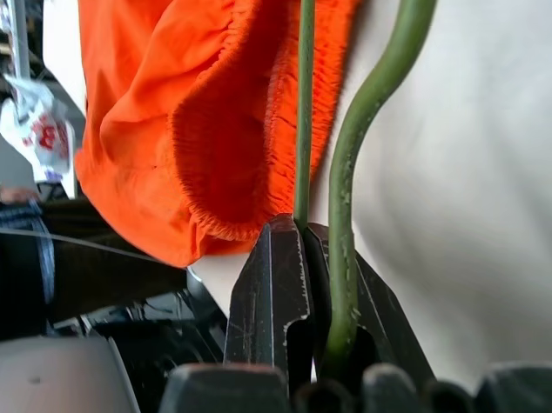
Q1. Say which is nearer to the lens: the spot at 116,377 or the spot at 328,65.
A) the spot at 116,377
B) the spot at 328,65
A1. B

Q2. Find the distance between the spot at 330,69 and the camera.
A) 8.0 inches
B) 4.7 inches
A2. B

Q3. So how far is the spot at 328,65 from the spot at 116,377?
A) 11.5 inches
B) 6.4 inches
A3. A

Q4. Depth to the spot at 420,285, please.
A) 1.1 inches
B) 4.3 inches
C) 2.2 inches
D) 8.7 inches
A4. B

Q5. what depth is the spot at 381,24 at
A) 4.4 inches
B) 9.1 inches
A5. A

